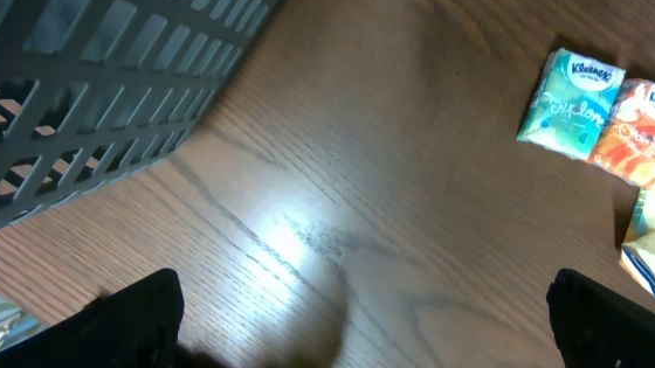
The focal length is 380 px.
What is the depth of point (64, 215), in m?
0.341
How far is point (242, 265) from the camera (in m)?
0.340
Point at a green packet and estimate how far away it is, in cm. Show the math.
Position in the image: (581, 82)
Edge pixels: (554, 149), (589, 57)
Size in the image = sqrt((589 - 554)**2 + (149 - 57)**2) = 98 px
True size ~ 7.2 cm
Depth = focal length * true size / size in the image = 380 * 7.2 / 98 = 27.9 cm
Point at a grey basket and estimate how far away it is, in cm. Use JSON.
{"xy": [123, 25], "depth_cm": 15.1}
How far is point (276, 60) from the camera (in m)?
0.319
